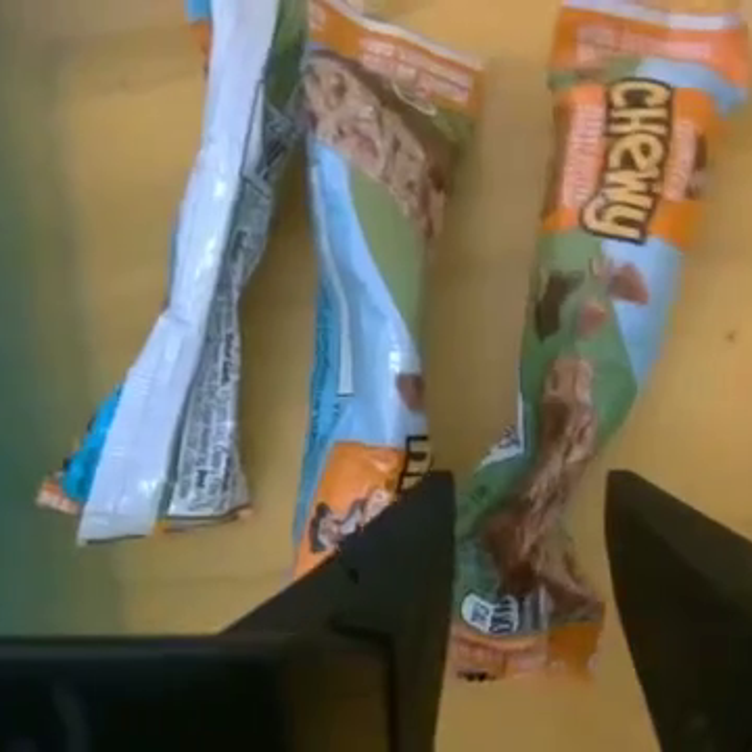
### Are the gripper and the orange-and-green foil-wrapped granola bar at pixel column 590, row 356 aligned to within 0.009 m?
Nope

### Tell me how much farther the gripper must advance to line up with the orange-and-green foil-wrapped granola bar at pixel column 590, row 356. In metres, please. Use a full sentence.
Projected onto the approach axis, the distance from the fingertips to the orange-and-green foil-wrapped granola bar at pixel column 590, row 356 comes to 0.011 m.

